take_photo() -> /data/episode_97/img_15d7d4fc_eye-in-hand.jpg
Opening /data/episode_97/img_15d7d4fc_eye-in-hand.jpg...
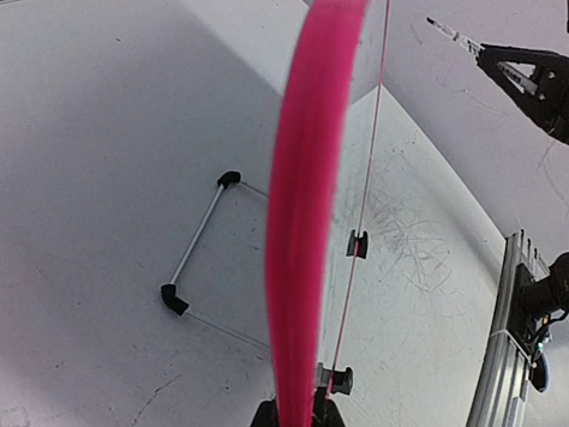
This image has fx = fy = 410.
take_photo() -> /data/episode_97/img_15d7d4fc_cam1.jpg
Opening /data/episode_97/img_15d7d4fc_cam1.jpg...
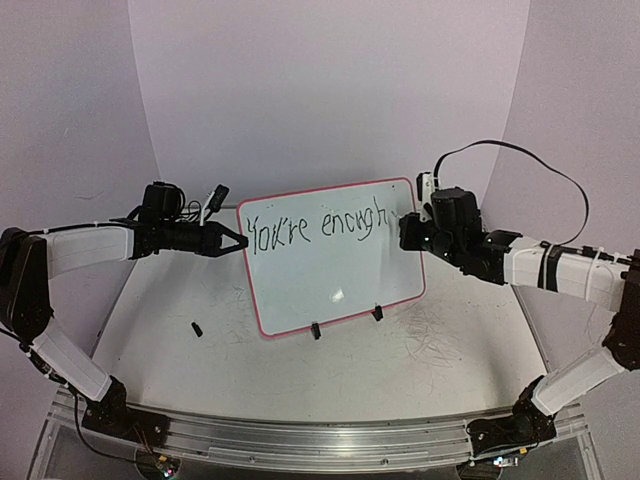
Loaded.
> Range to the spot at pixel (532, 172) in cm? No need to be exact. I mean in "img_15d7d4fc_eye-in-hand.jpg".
69 cm
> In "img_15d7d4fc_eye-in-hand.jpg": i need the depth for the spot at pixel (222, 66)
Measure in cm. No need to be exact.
48 cm
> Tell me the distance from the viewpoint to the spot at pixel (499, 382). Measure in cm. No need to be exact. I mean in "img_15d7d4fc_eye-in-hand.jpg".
47 cm
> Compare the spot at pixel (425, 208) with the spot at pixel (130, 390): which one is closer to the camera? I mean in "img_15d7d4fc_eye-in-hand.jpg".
the spot at pixel (130, 390)
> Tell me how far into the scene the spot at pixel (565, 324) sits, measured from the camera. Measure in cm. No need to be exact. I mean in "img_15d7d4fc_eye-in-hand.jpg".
74 cm
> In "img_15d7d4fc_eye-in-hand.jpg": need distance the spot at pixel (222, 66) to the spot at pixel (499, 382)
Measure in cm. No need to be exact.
56 cm
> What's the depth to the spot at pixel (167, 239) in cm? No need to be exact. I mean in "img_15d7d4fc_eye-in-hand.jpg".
33 cm
